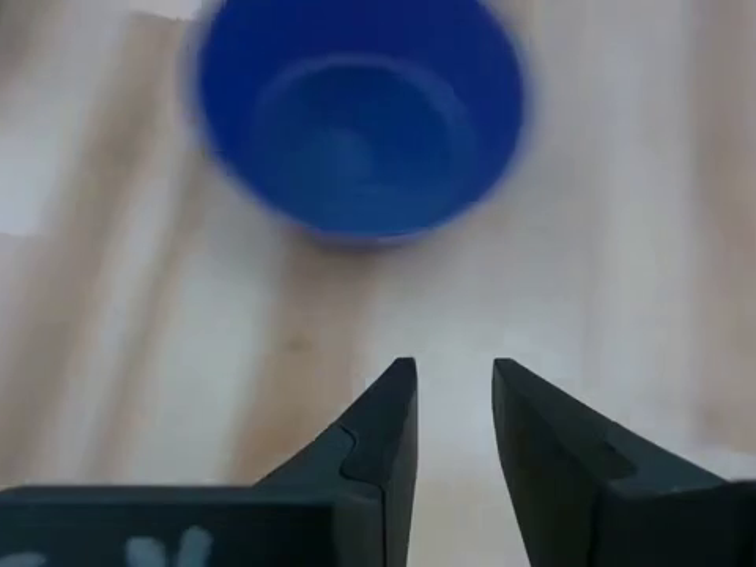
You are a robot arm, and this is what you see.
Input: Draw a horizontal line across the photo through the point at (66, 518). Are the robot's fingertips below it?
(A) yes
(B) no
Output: B
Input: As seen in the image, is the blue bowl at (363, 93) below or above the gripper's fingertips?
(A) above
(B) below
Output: A
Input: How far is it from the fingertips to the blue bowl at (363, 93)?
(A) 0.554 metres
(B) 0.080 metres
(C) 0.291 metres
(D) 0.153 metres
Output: D
